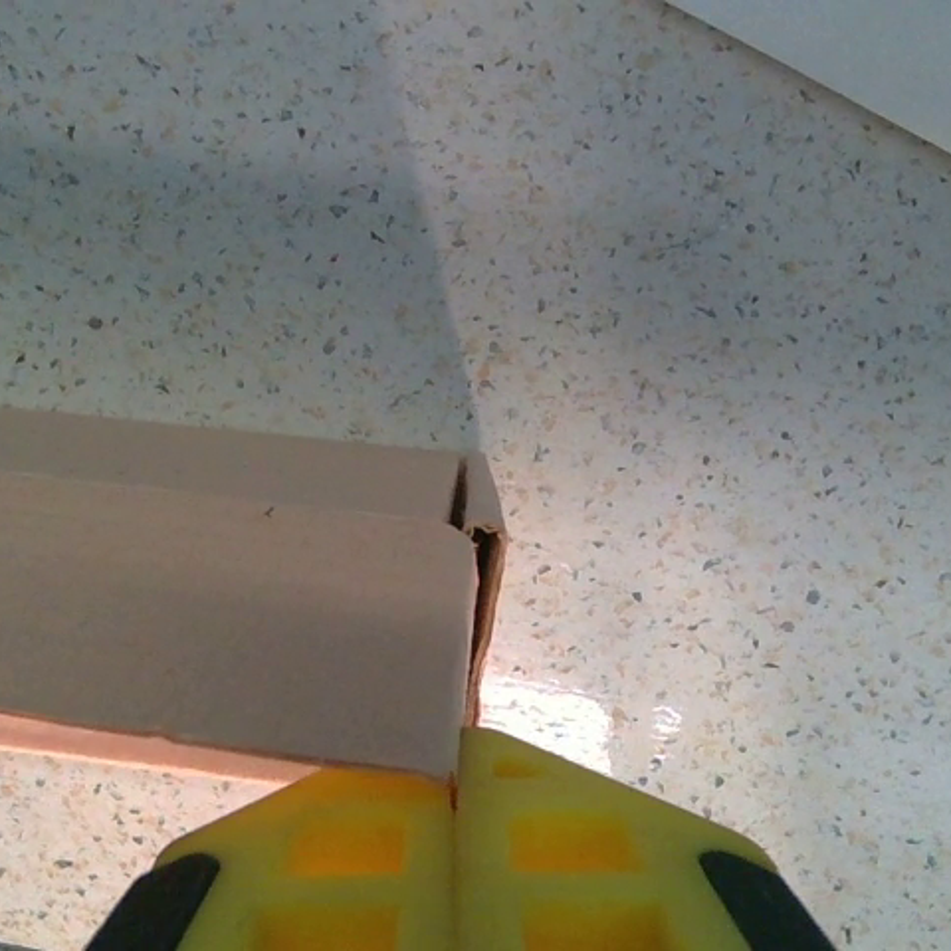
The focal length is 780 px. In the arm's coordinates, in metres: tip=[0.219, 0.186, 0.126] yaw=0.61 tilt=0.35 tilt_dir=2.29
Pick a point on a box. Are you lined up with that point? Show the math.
Box: pixel (125, 595)
Where the gripper would land: (472, 565)
Offset right in the image ≈ -0.038 m
Offset up in the image ≈ 0.023 m (measured in the arm's xy plane; from this camera angle, the point appears below the landing spot)
Image right, in the arm's axes = (cos(yaw), sin(yaw)) = (cos(0.61), sin(0.61)) = (0.820, 0.573)
Image up, in the arm's axes = (-sin(yaw), cos(yaw)) = (-0.573, 0.820)
Move = offset right * image right + offset up * image up = -0.038 * (0.820, 0.573) + 0.023 * (-0.573, 0.820) = (-0.044, -0.003) m
Goal = tip + move = (0.219, 0.186) + (-0.044, -0.003) = (0.175, 0.183) m
Length of the move = sqrt((-0.044)^2 + (-0.003)^2) = 0.044 m
Lined up (within 0.02 m)? 0.044 >= 0.02, so no
